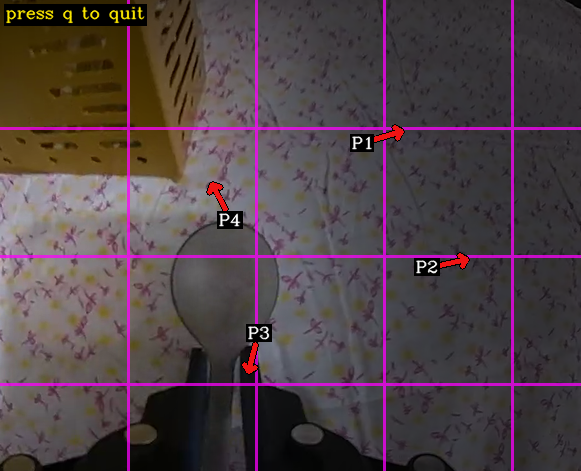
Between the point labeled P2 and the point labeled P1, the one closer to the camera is the point labeled P2.
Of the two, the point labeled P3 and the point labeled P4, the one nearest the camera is the point labeled P3.
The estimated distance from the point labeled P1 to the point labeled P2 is 7.1 cm.
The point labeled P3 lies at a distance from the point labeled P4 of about 9.0 cm.
